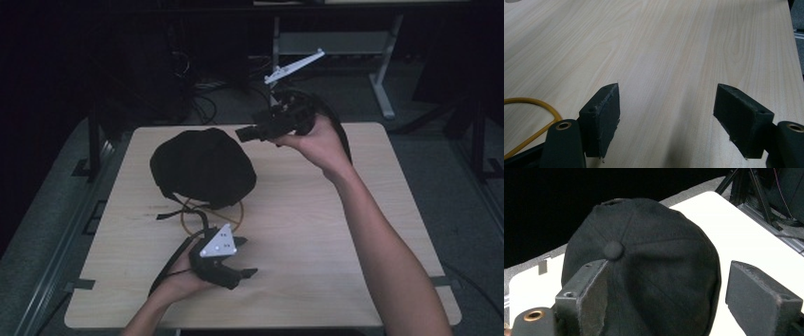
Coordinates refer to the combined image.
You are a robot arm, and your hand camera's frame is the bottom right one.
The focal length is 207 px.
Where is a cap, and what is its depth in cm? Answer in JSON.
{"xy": [655, 287], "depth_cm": 17.5}
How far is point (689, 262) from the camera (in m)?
0.181
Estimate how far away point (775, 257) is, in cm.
43.0
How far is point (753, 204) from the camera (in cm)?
150.7
